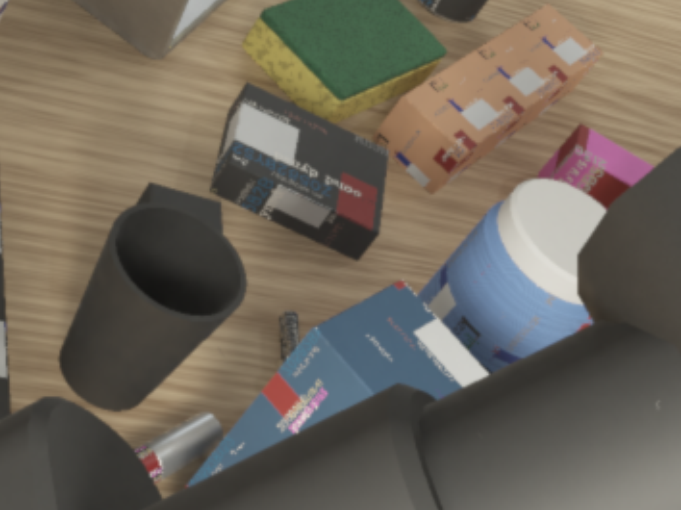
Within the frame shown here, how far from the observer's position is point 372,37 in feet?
3.370

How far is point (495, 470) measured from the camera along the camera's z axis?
0.299m

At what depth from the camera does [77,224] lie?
84.7 cm

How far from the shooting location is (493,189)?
1.042 metres

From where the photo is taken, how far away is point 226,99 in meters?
0.971

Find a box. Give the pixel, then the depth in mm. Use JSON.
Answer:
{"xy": [301, 172], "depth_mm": 920}

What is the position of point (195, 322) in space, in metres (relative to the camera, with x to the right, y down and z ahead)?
(-0.062, 0.029, 0.723)

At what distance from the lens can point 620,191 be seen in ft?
3.396

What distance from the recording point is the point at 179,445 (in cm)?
76.3

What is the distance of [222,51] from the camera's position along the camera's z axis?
998mm
